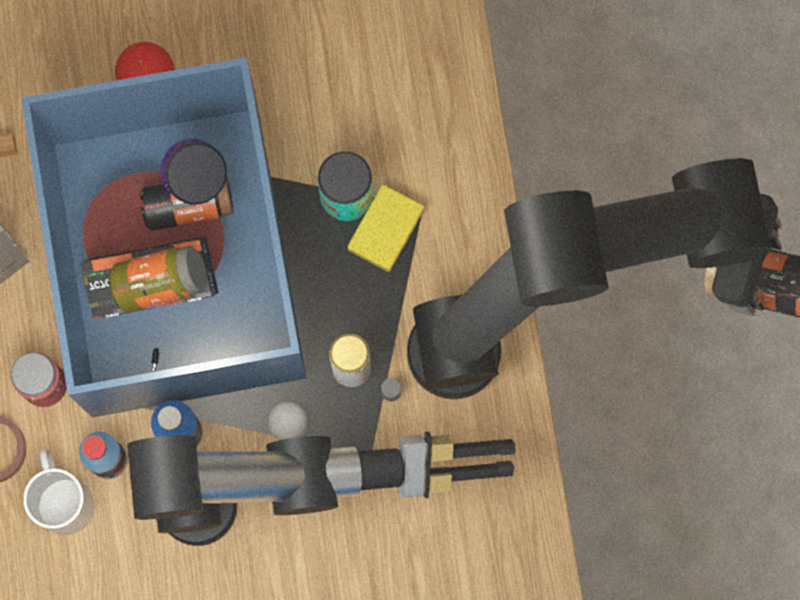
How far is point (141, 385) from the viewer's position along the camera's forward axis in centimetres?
281.2

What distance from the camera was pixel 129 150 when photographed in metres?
3.06

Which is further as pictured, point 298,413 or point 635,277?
point 635,277

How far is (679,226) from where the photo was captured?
8.108 ft

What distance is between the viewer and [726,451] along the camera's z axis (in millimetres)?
3739

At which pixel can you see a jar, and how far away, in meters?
(178, 212), 2.937 meters

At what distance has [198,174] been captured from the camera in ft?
9.48

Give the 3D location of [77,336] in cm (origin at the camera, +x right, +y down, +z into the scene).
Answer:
(-43.2, 4.9, 291.8)

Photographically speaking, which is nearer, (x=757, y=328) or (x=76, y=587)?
(x=76, y=587)

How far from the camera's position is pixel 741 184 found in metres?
2.52

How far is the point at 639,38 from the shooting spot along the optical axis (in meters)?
3.88

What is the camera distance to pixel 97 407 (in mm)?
2918

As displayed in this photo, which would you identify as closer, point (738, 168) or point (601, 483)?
point (738, 168)

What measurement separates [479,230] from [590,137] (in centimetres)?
84.9

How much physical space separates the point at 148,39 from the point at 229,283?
1.229ft

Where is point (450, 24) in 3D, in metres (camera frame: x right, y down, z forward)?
(0.072, -0.393, 3.102)

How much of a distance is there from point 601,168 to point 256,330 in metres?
1.02

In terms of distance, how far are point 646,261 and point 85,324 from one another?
905mm
